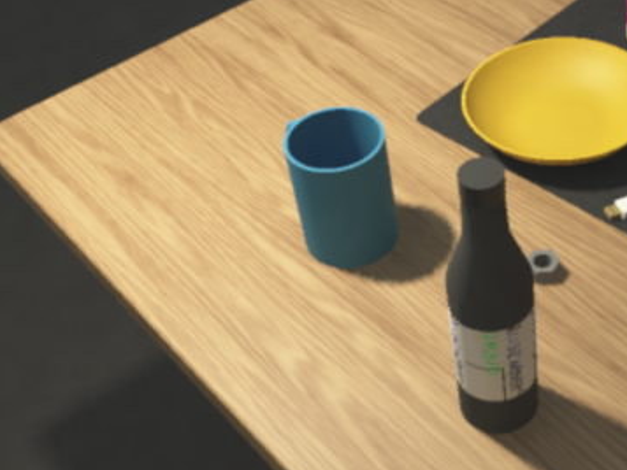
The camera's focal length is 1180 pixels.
**how far away is the bowl at (x=561, y=100) from the camera in this shot**
111.6 cm

**how far away is the mug at (x=346, y=197) from the camera in this shot**
94.9 cm

**how far away is the spot at pixel (x=508, y=51) from the camera in this shot**
113.1 cm

**how far away is the spot at pixel (x=576, y=49) from the camera in this shot**
112.8 cm

**how far away is the spot at pixel (x=367, y=149) from the camera in this shot**
100.7 cm

**how far away is the spot at pixel (x=555, y=141) from the camera in this shot**
107.5 cm

**Estimate how far from the lens the spot at pixel (x=508, y=104) is.**
111.8 cm

